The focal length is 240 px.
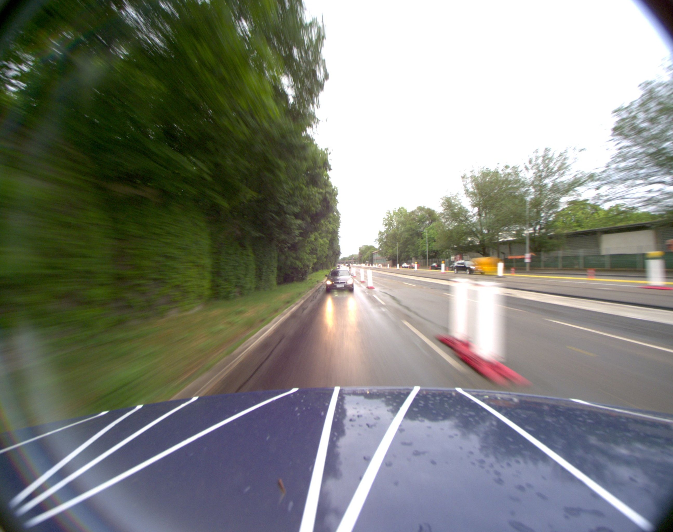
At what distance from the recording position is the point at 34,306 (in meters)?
3.67

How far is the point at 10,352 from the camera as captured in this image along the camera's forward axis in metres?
3.47

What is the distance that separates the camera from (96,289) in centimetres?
486

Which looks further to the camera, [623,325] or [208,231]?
[208,231]

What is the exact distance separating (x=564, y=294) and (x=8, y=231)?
16.9 meters

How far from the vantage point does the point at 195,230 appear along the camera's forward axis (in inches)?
340

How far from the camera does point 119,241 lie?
6.31m

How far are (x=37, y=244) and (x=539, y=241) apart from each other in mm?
41598

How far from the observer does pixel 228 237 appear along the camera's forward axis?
1191 centimetres

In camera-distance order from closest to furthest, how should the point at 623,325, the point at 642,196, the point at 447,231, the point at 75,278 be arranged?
1. the point at 75,278
2. the point at 623,325
3. the point at 642,196
4. the point at 447,231

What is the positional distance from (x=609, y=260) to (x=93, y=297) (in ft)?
123

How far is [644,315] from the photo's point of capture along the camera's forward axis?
710 cm

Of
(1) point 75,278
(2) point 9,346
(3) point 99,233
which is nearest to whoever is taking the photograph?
(2) point 9,346

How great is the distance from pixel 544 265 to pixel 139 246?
1616 inches

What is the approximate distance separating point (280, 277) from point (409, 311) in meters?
18.6

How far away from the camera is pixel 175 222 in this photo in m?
7.52

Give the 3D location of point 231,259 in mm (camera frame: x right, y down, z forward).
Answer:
(-5341, -461, 11937)

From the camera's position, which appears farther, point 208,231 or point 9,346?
point 208,231

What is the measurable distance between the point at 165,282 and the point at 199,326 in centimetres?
215

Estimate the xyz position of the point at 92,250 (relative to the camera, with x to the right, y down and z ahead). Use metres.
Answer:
(-5.27, -0.40, 5.07)

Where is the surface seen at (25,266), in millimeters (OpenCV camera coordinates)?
(-3973, -22, 3009)

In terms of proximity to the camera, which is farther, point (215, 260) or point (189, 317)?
point (215, 260)

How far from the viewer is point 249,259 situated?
43.3ft
